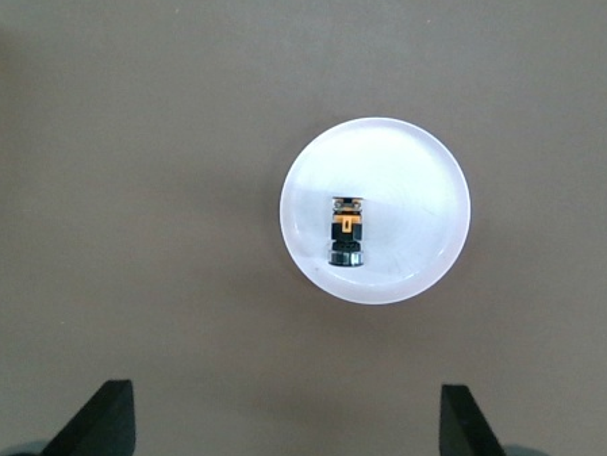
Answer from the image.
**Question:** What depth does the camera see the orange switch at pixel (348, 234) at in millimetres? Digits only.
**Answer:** 491

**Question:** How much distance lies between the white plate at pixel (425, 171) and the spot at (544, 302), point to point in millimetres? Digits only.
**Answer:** 186

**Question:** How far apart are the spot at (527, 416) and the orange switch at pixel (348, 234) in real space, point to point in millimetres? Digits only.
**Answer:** 286

